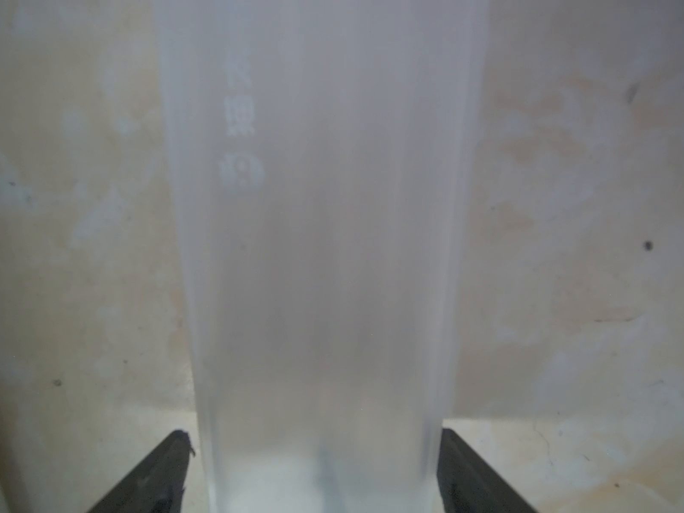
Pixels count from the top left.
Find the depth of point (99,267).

8.8 cm

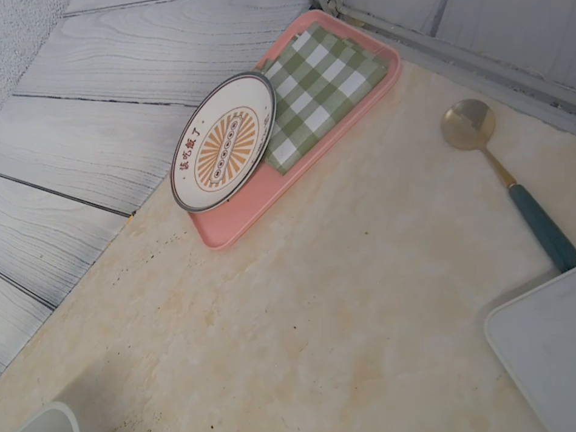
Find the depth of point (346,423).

36.3 cm

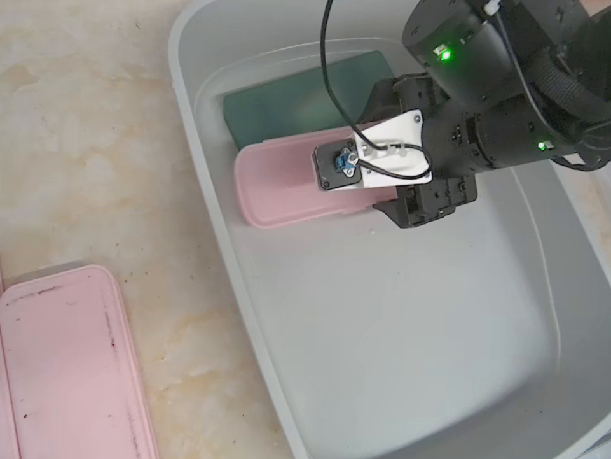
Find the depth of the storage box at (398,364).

39.9 cm

